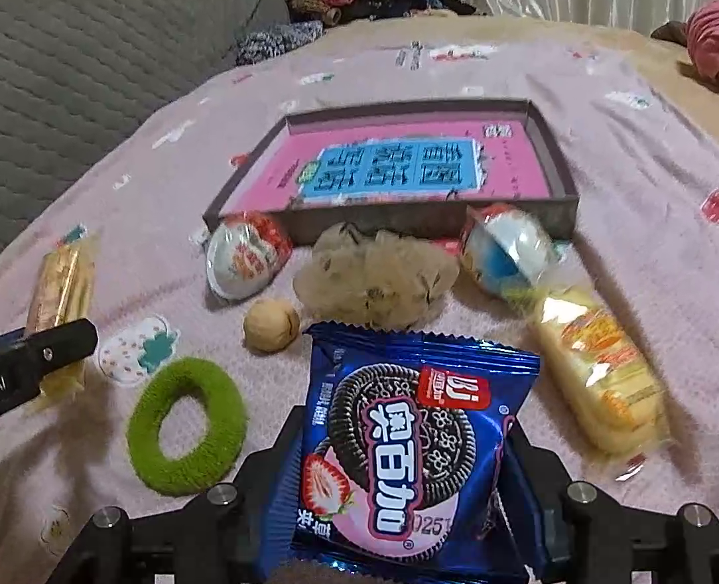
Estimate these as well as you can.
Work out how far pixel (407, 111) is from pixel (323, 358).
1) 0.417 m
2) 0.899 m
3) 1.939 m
1
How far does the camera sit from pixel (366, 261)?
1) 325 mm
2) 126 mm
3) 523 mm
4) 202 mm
4
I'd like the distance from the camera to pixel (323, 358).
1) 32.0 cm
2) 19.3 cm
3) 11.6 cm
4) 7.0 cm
3
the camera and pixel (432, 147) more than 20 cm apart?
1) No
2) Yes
2
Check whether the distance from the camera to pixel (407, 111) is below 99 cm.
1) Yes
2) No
1
